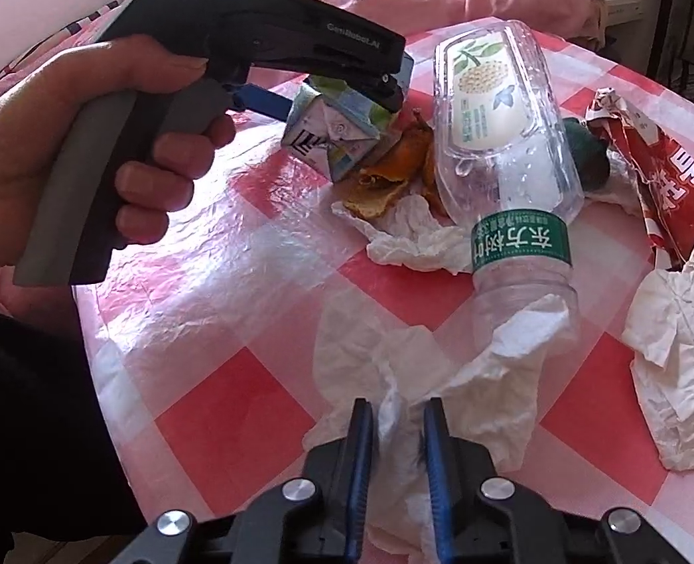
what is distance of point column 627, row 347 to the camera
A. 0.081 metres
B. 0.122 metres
B

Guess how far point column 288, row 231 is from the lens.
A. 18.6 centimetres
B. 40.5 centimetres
A

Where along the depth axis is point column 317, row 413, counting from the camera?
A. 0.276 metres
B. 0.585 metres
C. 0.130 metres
C

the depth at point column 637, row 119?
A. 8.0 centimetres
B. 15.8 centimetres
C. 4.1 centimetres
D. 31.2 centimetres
B

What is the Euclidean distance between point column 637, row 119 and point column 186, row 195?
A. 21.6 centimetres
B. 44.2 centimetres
A

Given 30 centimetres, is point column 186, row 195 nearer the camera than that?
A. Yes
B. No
A

